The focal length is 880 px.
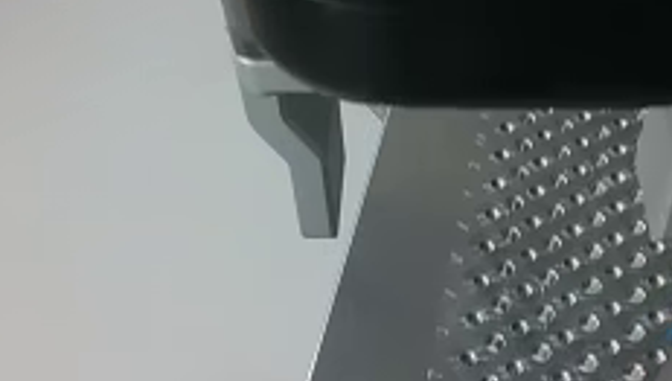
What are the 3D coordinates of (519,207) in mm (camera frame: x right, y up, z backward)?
(89, -9, -425)

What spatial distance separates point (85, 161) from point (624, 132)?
2.835ft

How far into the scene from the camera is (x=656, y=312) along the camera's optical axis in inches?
15.30

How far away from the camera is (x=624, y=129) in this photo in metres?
0.460

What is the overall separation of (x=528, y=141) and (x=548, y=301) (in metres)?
0.099

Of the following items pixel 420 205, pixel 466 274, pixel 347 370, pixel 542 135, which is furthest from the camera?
pixel 542 135

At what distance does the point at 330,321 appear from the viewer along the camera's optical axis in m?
0.384

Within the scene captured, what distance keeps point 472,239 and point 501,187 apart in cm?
4.0

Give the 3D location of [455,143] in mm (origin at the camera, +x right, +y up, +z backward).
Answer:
(61, 24, -451)

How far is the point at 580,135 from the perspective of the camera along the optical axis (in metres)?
0.457

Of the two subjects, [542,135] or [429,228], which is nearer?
[429,228]

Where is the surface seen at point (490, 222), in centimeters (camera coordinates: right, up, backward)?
(7.4, -1.5, -41.9)

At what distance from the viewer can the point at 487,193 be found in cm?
43.0

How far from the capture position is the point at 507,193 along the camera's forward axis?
430 mm

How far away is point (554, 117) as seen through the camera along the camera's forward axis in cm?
46.4

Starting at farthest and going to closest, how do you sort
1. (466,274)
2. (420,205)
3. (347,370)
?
(420,205) → (466,274) → (347,370)

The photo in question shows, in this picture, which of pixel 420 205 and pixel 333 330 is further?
pixel 420 205

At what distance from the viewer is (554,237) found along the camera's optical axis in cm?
41.4

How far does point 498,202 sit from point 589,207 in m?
0.045

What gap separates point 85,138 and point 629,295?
3.090ft

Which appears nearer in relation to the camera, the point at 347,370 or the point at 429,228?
the point at 347,370

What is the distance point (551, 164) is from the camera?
0.443 m

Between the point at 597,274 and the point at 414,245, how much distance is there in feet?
0.282
